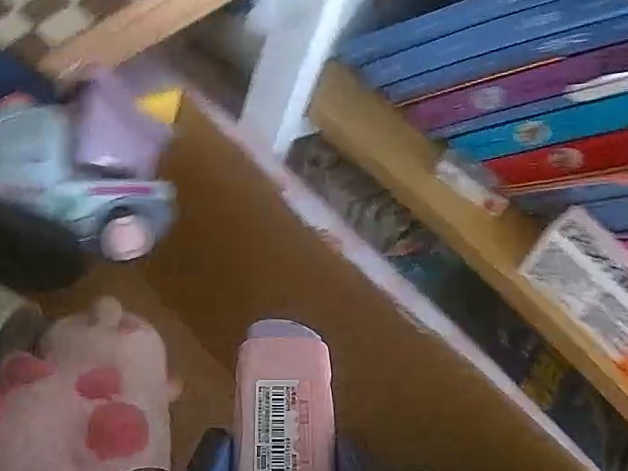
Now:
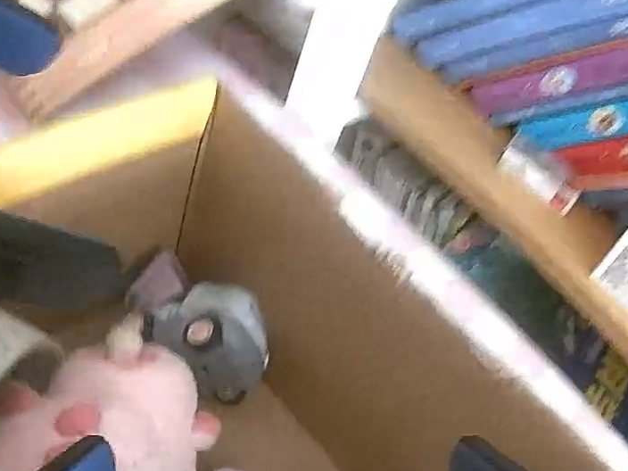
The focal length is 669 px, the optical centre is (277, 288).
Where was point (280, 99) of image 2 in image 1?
[234, 116]
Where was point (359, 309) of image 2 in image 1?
[304, 283]
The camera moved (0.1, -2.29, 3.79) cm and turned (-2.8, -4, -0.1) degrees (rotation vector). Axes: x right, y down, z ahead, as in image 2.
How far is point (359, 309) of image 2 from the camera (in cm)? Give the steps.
In image 1: (304, 283)
Lens distortion: small
Corrected for the turn = (304, 283) rotated by (2.8, 4, 0.1) degrees = (351, 250)
Parallax in y = 250 - 309 = -59 px
Pixels from centre = 250 - 288 = -38 px
Depth = (focal length * move down - pixels from centre * move ahead) / parallax = (669 * (-2.29) - (-38) * 3.79) / (-59) = (-1532.01 - (-144.02)) / (-59) = -1387.99 / (-59) = 23.5 cm
